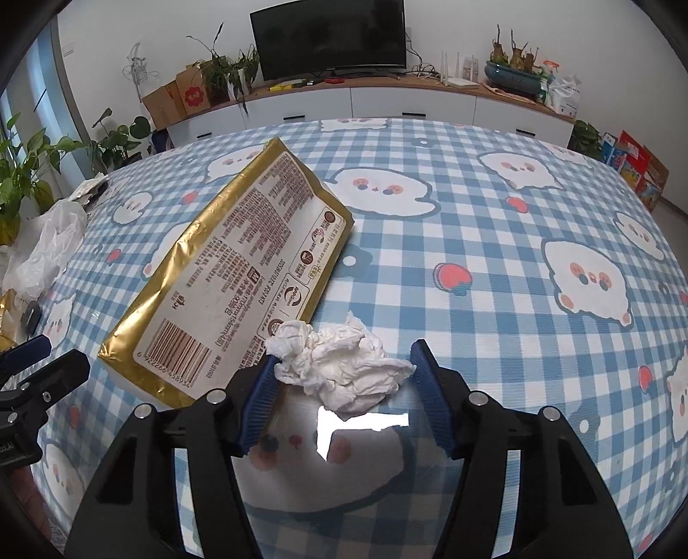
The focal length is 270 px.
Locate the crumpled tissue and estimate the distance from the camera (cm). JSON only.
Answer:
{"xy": [344, 369], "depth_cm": 11.1}

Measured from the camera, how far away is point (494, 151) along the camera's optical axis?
0.869 feet

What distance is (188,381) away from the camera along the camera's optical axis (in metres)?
0.091

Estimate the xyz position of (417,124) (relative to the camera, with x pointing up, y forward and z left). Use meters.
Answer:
(0.216, 0.315, -0.093)

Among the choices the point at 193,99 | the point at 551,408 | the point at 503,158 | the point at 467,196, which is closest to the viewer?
the point at 551,408

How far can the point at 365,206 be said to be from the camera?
20.9 centimetres

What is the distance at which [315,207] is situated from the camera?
163 mm

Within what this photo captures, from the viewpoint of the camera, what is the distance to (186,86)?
90.5 cm

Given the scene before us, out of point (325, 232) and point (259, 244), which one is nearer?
point (259, 244)

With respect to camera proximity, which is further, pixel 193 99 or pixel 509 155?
pixel 193 99

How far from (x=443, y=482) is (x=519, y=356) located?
0.264ft

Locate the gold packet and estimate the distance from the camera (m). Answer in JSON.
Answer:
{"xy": [241, 293], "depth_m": 0.112}

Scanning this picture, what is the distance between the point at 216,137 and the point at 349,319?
16.64 inches

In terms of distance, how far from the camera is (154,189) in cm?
29.2

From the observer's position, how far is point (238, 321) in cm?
10.9

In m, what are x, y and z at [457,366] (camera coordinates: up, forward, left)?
(-0.046, 0.128, -0.057)

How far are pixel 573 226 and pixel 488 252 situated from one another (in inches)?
4.67

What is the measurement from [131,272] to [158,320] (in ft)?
0.573

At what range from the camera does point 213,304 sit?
4.03 inches
